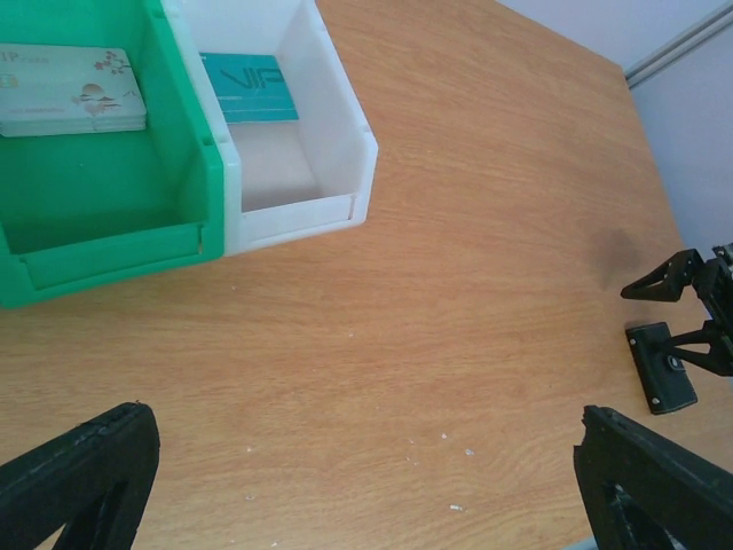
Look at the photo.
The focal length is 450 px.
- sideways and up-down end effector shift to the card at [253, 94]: Left by 9.4 cm, then up by 4.3 cm.
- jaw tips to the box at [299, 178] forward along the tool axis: 30.3 cm.
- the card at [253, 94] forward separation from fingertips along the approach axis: 31.7 cm.
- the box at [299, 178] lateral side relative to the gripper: Left.
